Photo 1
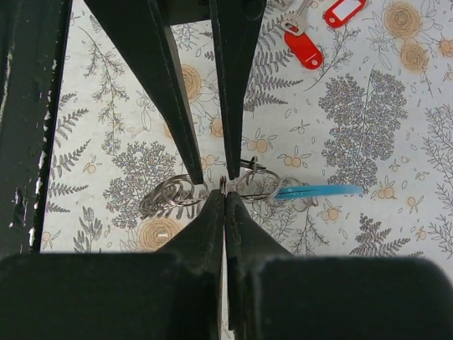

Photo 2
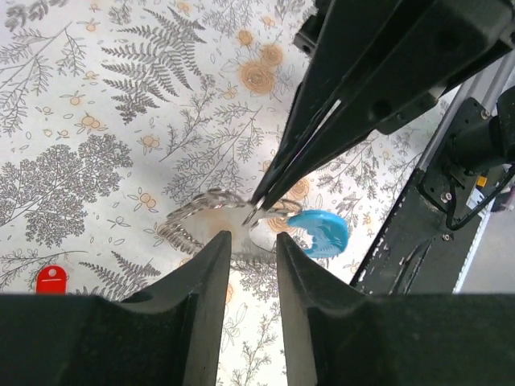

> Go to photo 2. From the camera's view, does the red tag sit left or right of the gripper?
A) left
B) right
A) left
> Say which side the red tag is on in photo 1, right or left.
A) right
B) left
A) right
